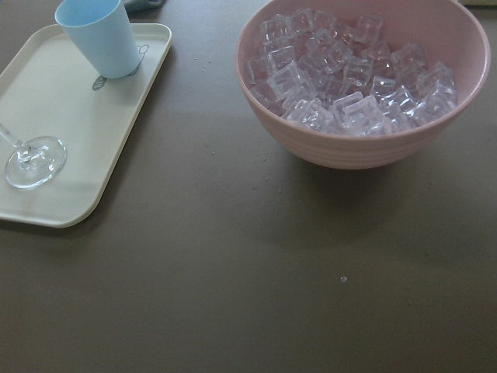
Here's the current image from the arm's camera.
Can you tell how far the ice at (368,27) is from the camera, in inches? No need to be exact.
Roughly 13 in
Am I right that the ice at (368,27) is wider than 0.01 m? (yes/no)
Yes
